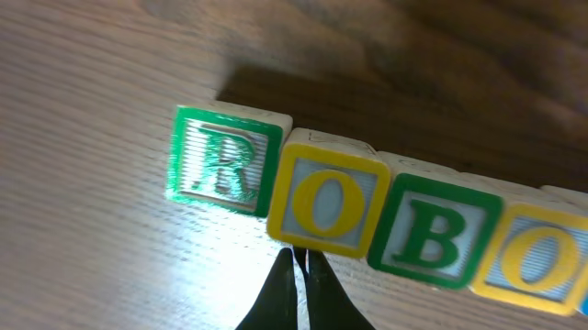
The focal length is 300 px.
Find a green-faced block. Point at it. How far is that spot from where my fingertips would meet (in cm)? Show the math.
Where the fingertips would meet: pixel (290, 273), depth ≈ 9.5 cm
Green-faced block: pixel (442, 212), depth ≈ 7.8 cm
Forward = object depth - fingertip depth = 7.8 - 9.5 = -1.7 cm
Right of the fingertips ≈ 4.0 cm
Down from the fingertips ≈ -2.2 cm
Total distance = √(forward² + right² + down²) = √((-1.7)² + 4.0² + (-2.2)²) = 4.9 cm
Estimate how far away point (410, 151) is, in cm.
10.6
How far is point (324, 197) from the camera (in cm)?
7.9
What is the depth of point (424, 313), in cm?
12.1
